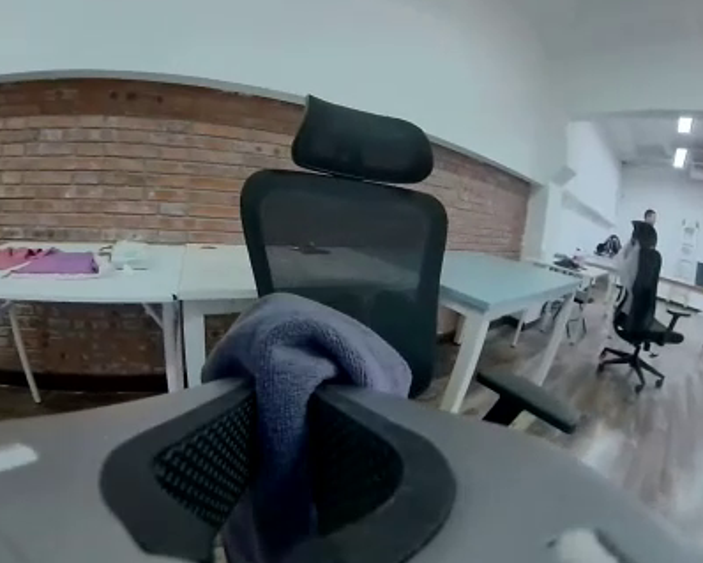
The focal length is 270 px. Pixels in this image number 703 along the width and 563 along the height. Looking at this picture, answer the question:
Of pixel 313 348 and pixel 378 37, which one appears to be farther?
pixel 378 37

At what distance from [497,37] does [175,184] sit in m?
2.434

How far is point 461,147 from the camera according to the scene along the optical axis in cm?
153.6

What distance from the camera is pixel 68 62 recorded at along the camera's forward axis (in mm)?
413

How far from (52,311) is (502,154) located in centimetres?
282.8

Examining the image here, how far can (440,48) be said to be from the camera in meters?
1.251

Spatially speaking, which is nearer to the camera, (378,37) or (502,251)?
(378,37)

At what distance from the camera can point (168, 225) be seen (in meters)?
0.918

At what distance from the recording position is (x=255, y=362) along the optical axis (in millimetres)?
93

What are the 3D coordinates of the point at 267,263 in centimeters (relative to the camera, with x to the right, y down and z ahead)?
(-14.7, -3.0, 45.5)

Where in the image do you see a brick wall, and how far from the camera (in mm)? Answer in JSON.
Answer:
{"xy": [68, 163], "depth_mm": 611}

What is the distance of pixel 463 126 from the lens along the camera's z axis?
58.83 inches

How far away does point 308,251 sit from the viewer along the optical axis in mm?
498

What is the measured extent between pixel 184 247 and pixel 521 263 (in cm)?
199.6

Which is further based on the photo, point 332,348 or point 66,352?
point 66,352

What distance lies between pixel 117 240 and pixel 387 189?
1052 mm

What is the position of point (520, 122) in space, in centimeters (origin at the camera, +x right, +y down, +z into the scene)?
(140.0, -119.2, 183.4)

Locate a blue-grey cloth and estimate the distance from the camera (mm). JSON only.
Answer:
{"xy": [308, 348], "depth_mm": 99}

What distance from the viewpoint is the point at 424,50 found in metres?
1.197
